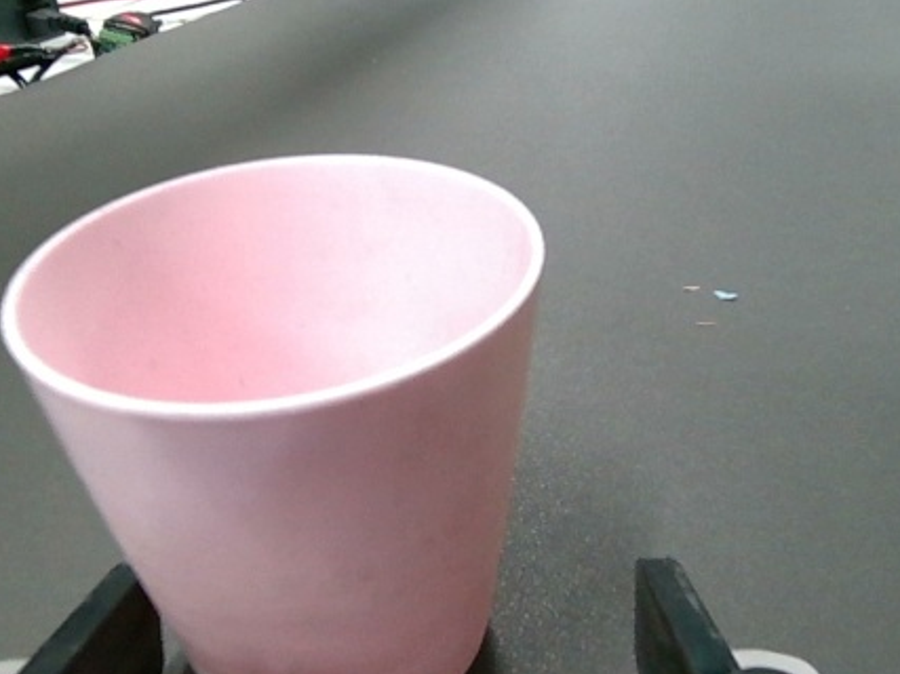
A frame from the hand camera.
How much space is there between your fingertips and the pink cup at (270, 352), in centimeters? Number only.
6.0

